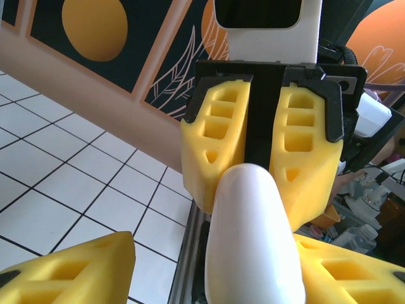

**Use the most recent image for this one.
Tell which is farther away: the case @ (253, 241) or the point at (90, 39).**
The point at (90, 39).

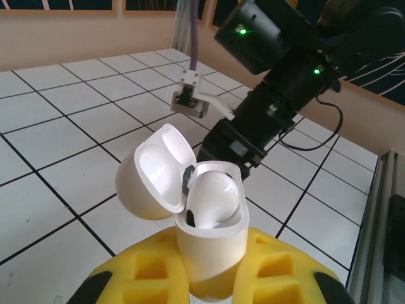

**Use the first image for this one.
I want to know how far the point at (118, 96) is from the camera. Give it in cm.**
72.5cm.

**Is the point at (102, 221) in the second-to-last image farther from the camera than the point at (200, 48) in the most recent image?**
No.

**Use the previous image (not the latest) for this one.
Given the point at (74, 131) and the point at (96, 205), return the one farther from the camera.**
The point at (74, 131).

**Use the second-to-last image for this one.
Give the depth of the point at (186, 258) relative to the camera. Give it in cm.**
49.9cm.

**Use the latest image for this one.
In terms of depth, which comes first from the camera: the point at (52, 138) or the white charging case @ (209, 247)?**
The white charging case @ (209, 247).

